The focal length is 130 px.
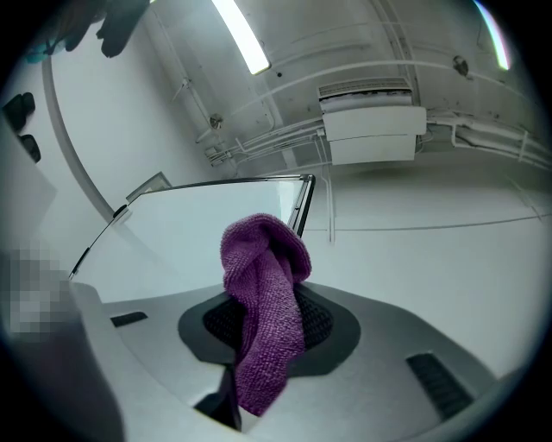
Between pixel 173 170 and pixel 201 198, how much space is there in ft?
6.04

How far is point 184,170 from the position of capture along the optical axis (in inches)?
66.51

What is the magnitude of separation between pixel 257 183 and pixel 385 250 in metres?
0.87

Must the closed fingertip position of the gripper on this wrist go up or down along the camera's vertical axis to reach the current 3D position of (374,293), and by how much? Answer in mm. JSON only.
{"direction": "down", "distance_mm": 356}

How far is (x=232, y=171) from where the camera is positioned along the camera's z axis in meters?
2.15

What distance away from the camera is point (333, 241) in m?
0.85

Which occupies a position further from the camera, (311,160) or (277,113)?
(311,160)

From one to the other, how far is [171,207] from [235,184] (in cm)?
21.8

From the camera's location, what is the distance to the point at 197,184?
0.41 metres

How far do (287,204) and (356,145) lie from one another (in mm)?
1314

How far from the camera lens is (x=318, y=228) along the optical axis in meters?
0.99

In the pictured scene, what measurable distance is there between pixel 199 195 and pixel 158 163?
5.878ft

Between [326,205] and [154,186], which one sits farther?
[154,186]

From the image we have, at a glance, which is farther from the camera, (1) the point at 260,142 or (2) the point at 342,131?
(1) the point at 260,142

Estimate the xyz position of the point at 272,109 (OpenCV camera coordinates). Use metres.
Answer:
(0.006, -1.320, 1.348)

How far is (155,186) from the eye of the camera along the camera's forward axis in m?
1.35

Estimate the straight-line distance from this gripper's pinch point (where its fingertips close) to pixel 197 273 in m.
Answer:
0.10

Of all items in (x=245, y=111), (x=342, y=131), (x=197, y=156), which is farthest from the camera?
(x=197, y=156)

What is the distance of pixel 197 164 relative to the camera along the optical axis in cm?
187.8

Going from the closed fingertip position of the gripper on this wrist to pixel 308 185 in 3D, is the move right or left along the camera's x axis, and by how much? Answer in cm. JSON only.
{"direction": "right", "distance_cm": 7.1}

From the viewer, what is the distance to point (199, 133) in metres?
1.82

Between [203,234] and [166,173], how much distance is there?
1.94 metres

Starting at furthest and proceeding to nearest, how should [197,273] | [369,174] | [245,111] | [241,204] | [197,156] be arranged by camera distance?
[197,156] → [245,111] → [369,174] → [241,204] → [197,273]

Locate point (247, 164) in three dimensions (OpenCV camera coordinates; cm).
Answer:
(-40.8, -85.4, 206.0)

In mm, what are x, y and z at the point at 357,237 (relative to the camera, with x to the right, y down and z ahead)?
(584, 151, 796)

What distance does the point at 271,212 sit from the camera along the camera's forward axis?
0.20 metres

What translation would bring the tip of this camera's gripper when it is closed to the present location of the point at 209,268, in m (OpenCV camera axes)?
(-0.074, 0.015, 0.043)
